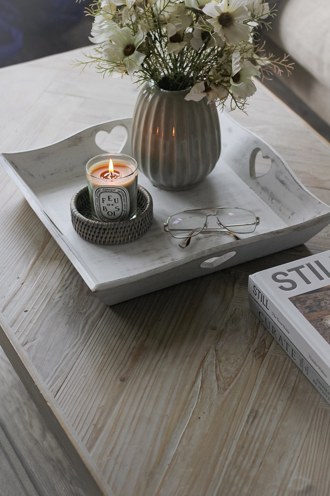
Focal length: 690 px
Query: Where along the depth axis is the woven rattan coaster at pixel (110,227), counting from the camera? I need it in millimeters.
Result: 958 mm
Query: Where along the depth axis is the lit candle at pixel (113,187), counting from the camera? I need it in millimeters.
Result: 926 mm
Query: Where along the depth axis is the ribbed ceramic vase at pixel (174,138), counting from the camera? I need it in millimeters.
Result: 996 mm
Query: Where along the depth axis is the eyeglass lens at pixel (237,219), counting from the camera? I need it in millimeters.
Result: 1020 mm
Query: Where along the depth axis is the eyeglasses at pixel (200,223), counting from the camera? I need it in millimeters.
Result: 1003 mm
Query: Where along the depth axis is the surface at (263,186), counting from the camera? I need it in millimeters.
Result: 1075 mm
